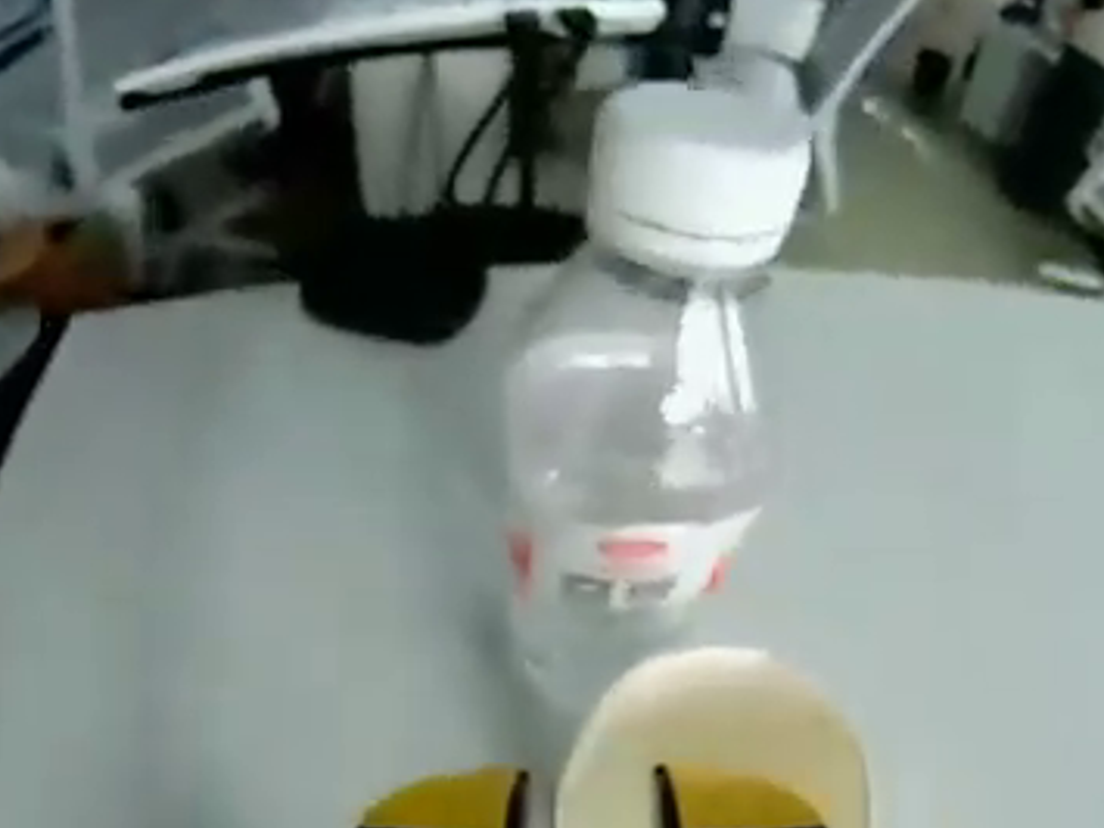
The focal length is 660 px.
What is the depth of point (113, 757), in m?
0.171
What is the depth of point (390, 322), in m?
0.299
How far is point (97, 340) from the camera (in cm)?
29.9
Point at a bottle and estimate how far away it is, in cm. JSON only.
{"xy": [632, 403], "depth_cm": 10.9}
